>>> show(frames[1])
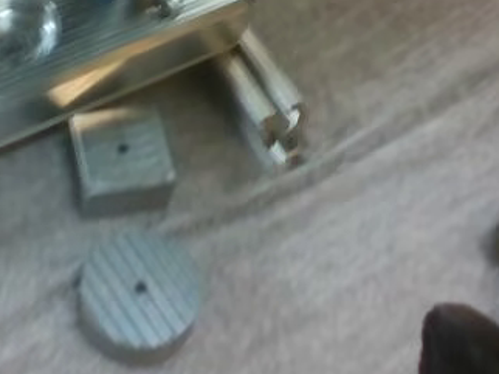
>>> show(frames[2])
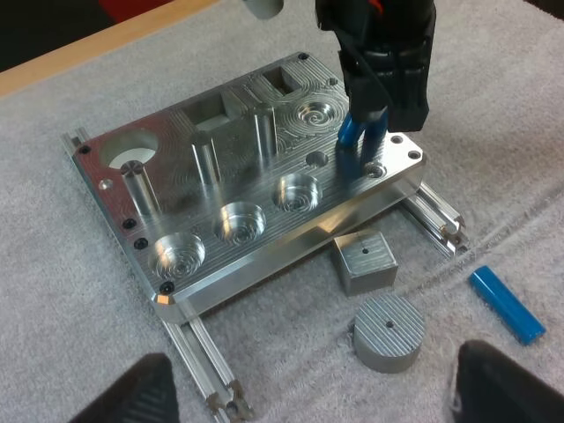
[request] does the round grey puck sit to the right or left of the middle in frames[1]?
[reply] left
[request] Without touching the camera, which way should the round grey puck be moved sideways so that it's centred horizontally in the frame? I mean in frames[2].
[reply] left
